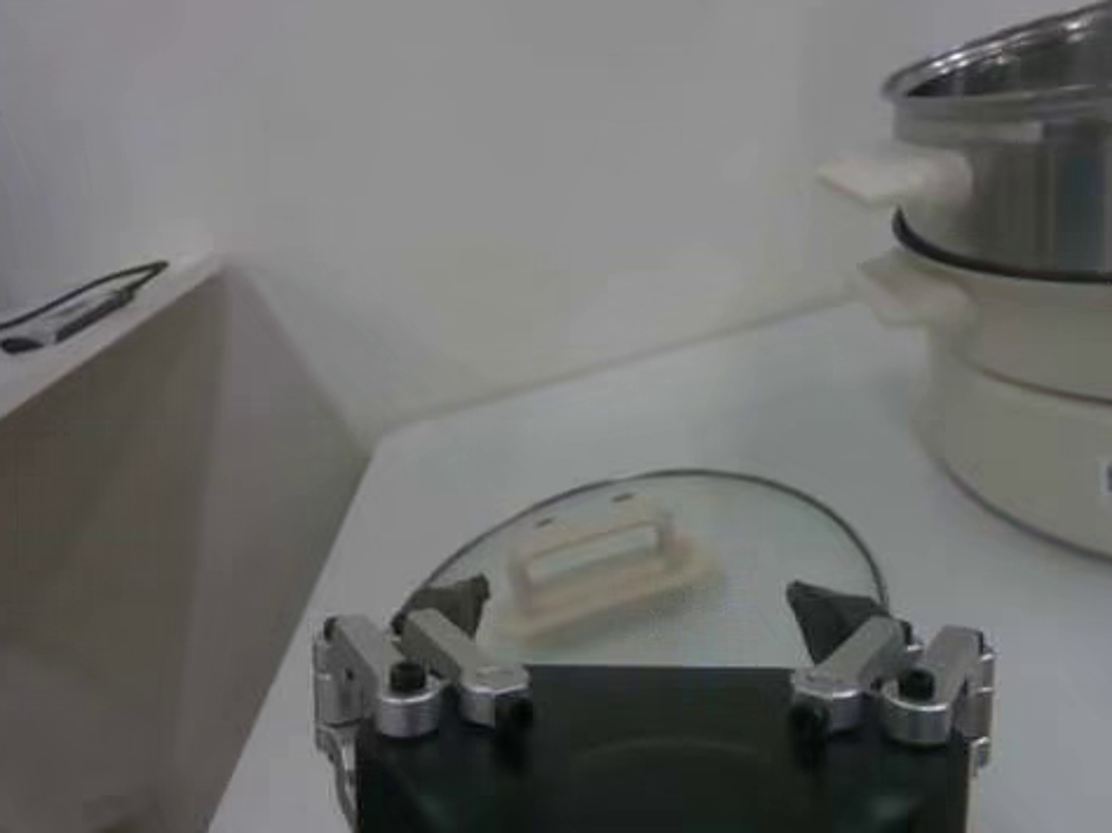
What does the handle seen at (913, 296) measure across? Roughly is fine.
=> 3 centimeters.
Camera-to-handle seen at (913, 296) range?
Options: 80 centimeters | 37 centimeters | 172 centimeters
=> 37 centimeters
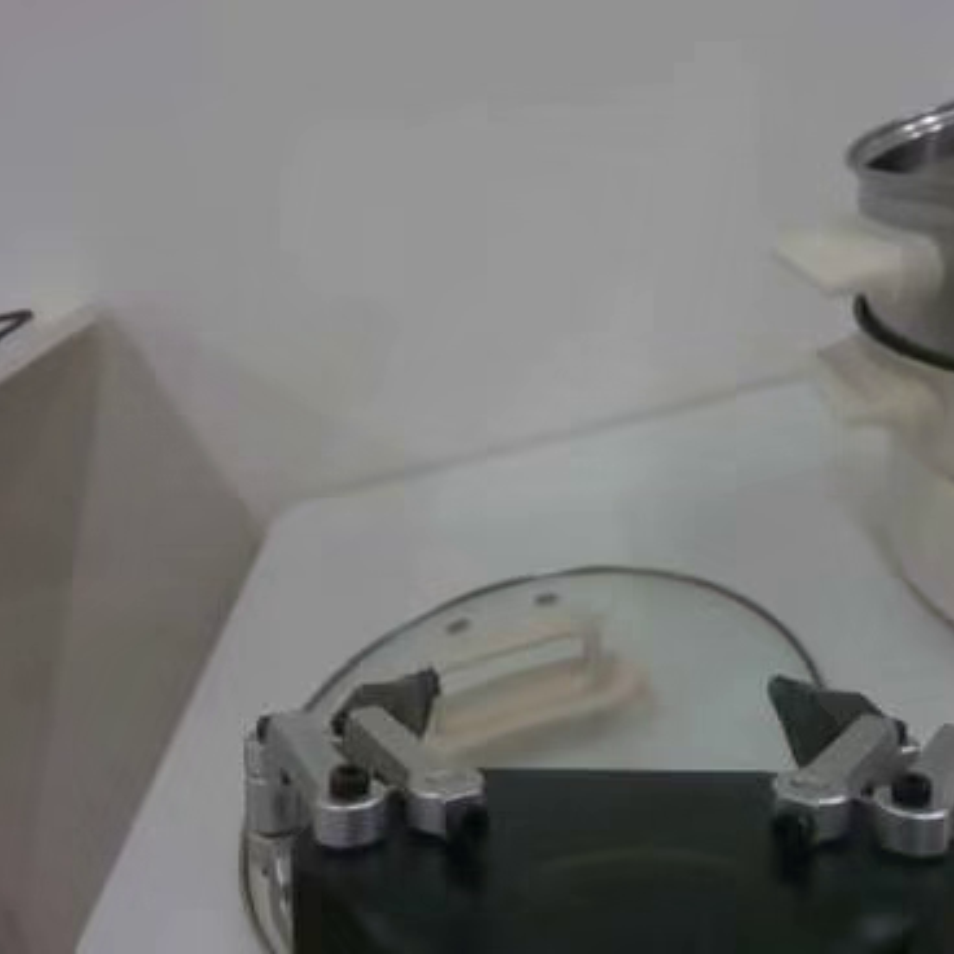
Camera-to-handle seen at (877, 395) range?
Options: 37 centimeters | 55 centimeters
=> 37 centimeters
